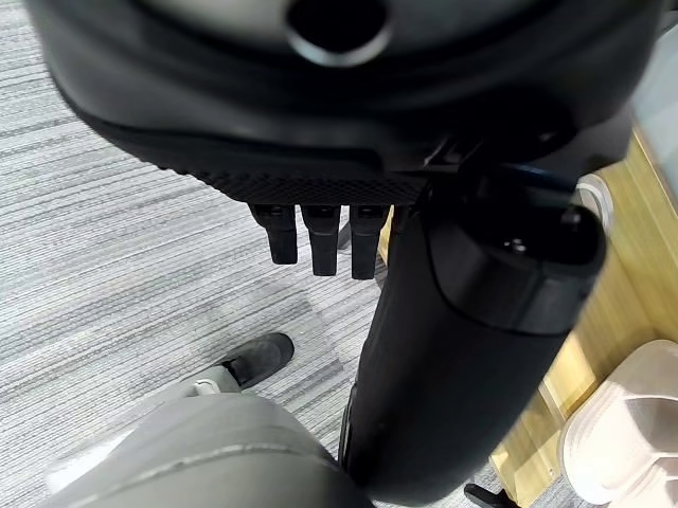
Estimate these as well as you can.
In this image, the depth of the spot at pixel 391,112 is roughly 5 cm.
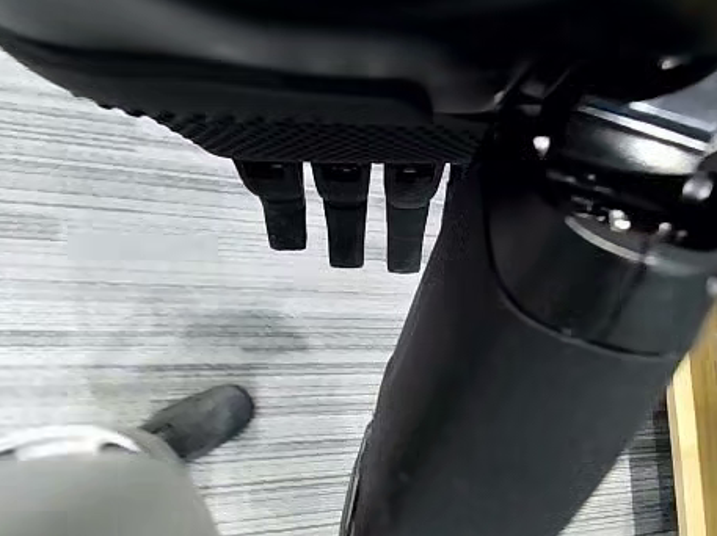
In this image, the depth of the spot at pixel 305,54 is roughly 5 cm.
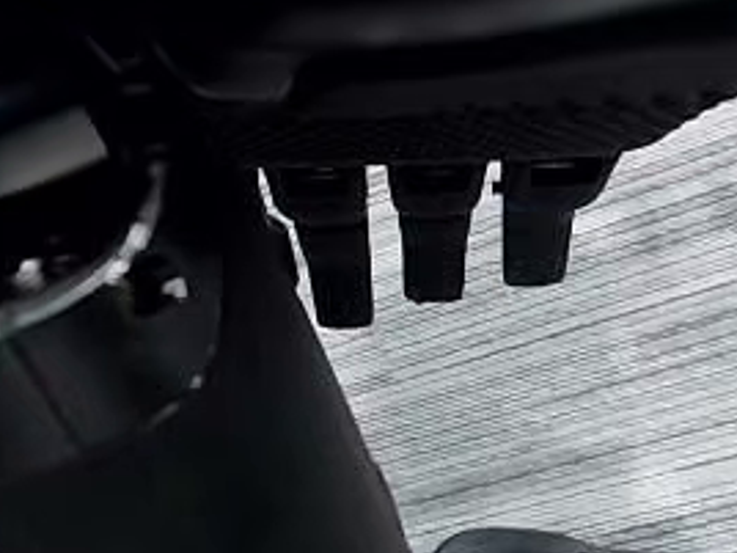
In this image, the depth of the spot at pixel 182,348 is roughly 6 cm.
